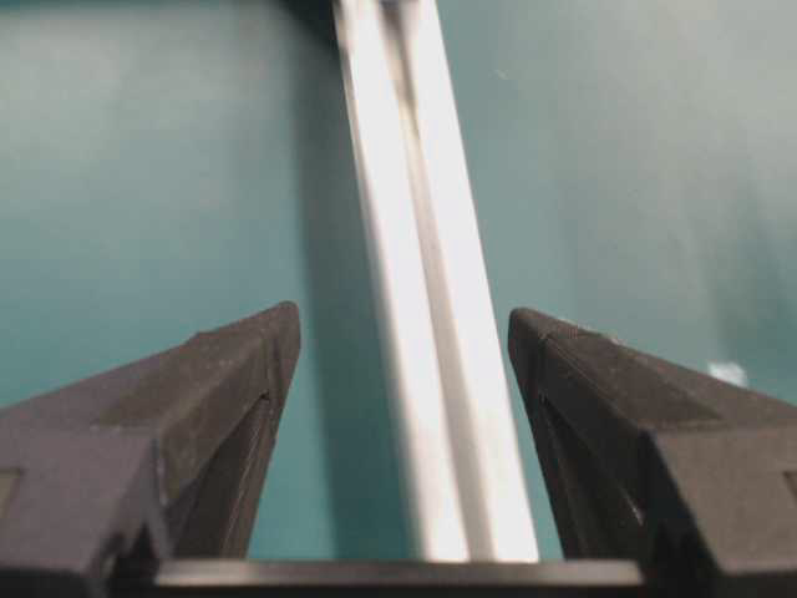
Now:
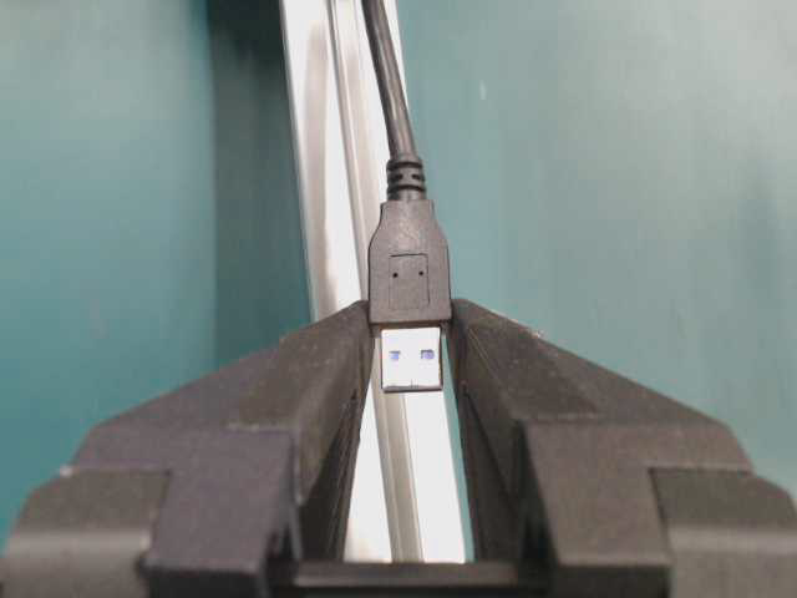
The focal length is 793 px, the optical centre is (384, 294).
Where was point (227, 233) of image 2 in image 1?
[292, 173]
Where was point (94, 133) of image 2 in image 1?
[184, 103]
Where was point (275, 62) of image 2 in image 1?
[326, 48]
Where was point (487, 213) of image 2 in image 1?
[504, 154]
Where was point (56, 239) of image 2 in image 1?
[155, 180]
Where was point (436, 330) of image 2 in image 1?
moved
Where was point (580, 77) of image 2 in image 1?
[572, 53]
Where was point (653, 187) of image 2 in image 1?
[641, 132]
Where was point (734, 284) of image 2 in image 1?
[718, 205]
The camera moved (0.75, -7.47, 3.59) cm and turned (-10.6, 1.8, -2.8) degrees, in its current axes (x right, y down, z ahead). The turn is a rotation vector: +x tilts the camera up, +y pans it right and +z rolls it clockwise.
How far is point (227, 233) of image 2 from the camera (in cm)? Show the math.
Same point in image 1: (292, 173)
Lens distortion: small
Corrected for the turn = (292, 173) rotated by (10.6, -1.8, 2.8) degrees = (272, 11)
Parallax in y = 11 − 233 = -222 px
Pixels from centre = 11 − 294 = -283 px
Depth = (focal length × move down − pixels from centre × move ahead) ÷ parallax = (793 × (-7.47) − (-283) × 3.59) ÷ (-222) = (-5923.71 − (-1015.97)) ÷ (-222) = -4907.74 ÷ (-222) = 22.1 cm
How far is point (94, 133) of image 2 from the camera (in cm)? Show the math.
Same point in image 1: (184, 103)
Lens distortion: small
Corrected for the turn = (184, 103) rotated by (10.6, -1.8, 2.8) degrees = (157, -75)
Parallax in y = -75 − 133 = -208 px
Pixels from centre = -75 − 294 = -369 px
Depth = (focal length × move down − pixels from centre × move ahead) ÷ parallax = (793 × (-7.47) − (-369) × 3.59) ÷ (-208) = (-5923.71 − (-1324.71)) ÷ (-208) = -4599 ÷ (-208) = 22.1 cm
